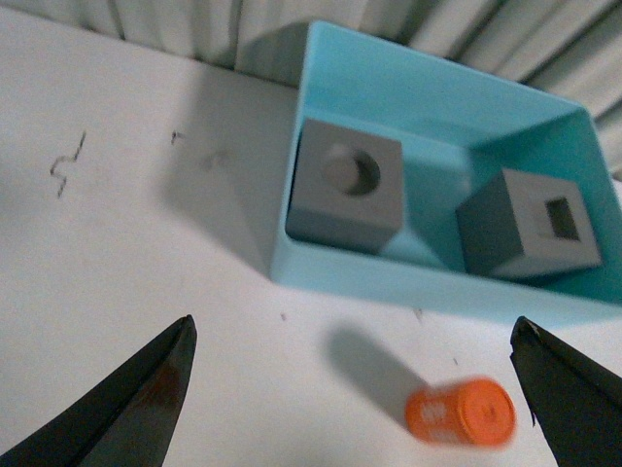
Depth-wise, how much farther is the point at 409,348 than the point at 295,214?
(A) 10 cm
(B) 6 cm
B
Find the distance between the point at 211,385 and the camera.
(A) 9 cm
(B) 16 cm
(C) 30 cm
C
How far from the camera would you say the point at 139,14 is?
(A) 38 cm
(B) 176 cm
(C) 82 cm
A
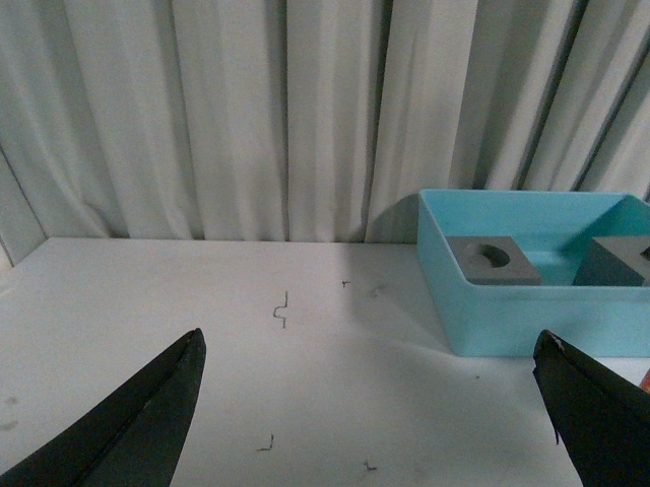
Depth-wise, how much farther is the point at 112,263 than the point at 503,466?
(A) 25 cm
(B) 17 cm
A
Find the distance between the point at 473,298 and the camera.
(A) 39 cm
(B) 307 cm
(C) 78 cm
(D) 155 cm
A
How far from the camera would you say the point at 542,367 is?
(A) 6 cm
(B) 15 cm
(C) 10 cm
C
